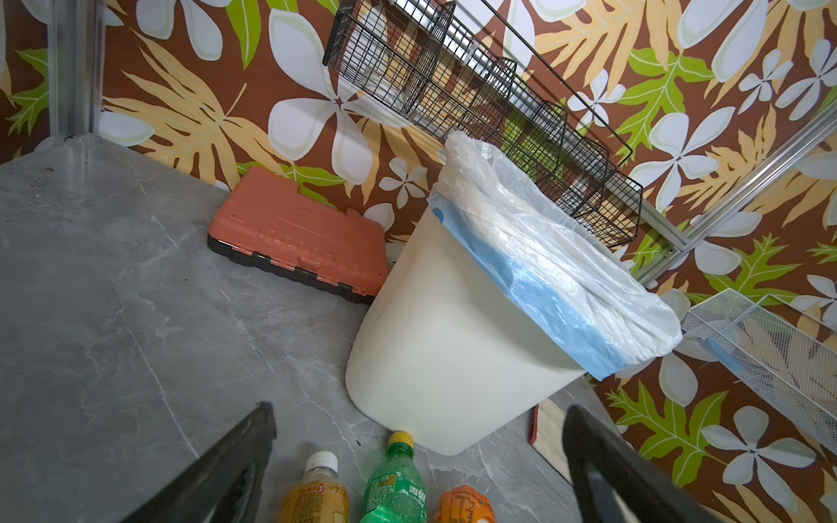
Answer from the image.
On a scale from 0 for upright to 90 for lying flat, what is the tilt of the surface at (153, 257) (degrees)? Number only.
90

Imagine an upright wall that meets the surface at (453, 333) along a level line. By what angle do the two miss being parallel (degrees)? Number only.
4

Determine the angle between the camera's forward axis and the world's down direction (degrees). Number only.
63

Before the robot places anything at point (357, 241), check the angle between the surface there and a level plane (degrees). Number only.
1

